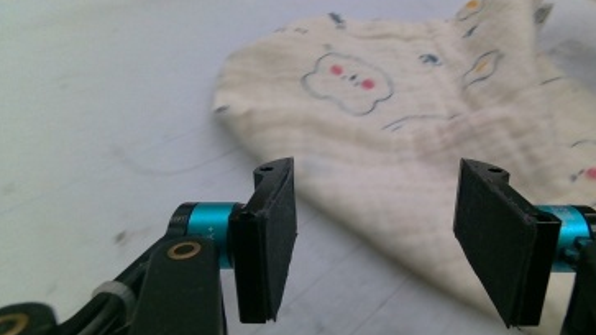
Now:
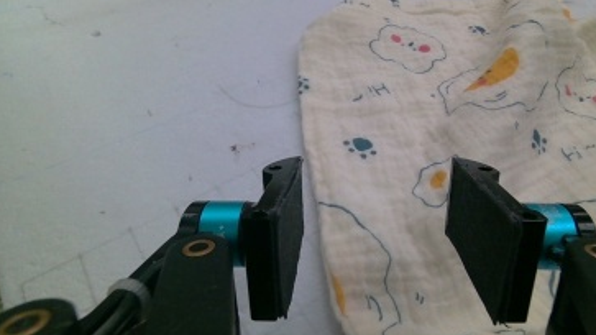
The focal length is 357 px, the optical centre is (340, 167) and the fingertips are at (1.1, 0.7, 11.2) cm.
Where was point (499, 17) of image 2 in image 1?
[454, 42]
